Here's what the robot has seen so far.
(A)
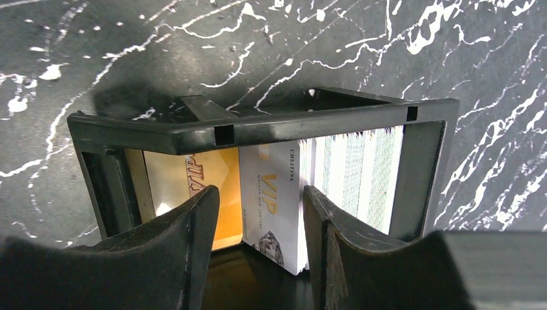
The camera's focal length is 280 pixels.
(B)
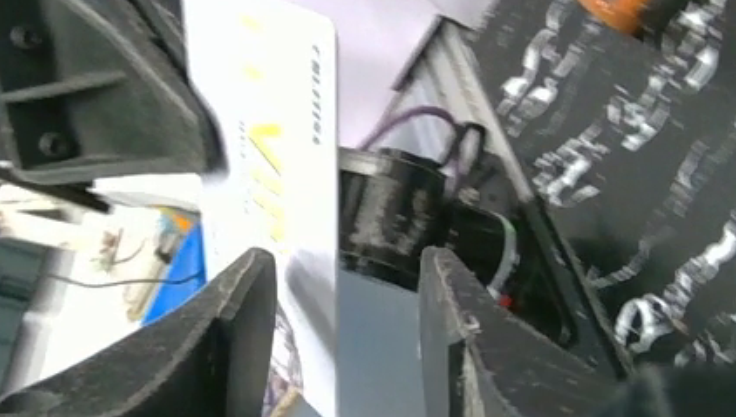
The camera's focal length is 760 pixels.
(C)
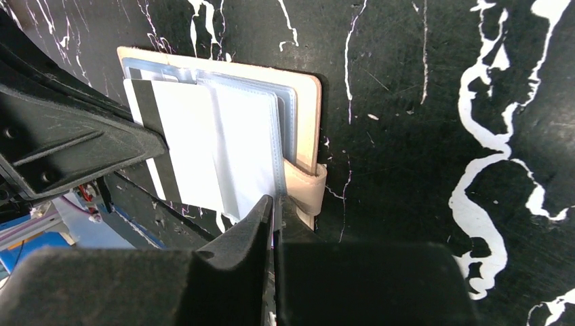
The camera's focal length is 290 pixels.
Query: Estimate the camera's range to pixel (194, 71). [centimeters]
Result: 16.3 cm
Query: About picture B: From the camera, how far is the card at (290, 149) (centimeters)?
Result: 14.2 cm
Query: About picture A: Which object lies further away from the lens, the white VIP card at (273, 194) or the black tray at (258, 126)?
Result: the white VIP card
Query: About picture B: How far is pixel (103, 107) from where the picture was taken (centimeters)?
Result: 19.2 cm
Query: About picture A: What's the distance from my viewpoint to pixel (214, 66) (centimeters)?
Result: 16.3 cm
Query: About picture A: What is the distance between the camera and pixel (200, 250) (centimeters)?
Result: 11.0 cm
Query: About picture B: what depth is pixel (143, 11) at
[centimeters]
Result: 18.3 cm
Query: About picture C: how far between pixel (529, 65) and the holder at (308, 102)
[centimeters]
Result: 7.5 cm
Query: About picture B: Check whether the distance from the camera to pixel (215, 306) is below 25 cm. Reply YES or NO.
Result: YES
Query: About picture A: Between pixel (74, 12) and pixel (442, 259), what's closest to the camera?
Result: pixel (442, 259)
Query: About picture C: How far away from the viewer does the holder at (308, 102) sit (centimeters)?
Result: 12.7 cm
